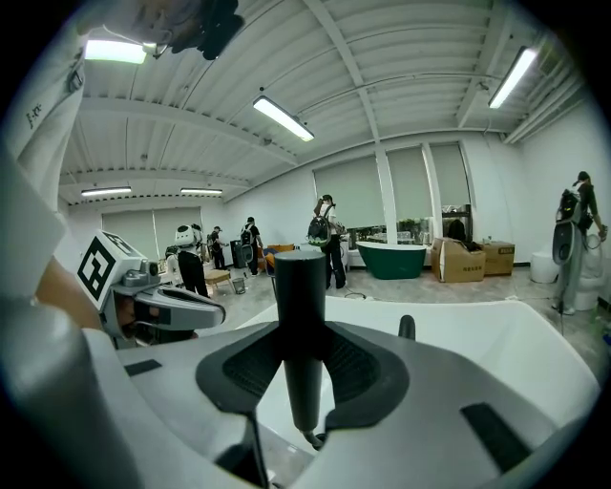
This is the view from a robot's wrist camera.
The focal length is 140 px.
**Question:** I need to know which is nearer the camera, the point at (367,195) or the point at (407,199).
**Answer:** point at (407,199)

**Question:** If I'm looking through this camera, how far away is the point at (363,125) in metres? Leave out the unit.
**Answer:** 2.02

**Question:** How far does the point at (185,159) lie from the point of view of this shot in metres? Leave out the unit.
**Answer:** 2.05

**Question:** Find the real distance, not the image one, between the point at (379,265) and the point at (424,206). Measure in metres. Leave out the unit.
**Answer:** 1.55

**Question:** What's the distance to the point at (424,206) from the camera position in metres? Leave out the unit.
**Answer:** 2.29

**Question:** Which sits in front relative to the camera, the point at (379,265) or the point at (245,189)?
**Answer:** point at (379,265)

